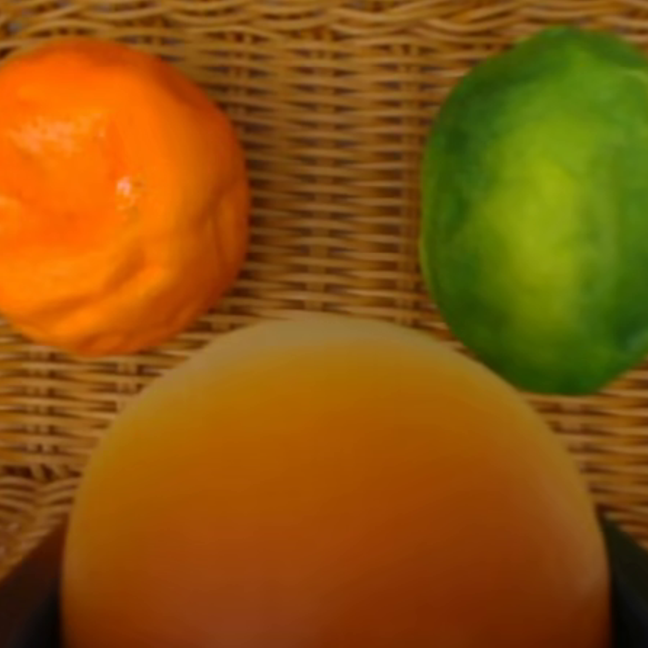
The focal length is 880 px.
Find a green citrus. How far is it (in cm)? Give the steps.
Position in the image: (565, 208)
Edge pixels: (568, 28), (568, 394)
Size in pixels = 394 - 28 = 366 px
True size ≈ 8.3 cm
Distance = focal length × true size / size in pixels = 880 × 8.3 / 366 = 20.0 cm
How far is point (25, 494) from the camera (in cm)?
23.4
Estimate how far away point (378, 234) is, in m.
0.243
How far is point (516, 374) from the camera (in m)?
0.207
